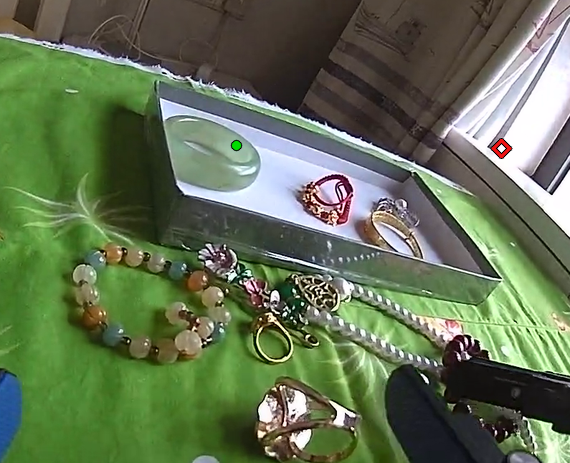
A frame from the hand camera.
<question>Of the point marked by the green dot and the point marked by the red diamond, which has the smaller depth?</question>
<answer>point marked by the green dot</answer>
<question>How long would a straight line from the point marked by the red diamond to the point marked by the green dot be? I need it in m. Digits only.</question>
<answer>0.836</answer>
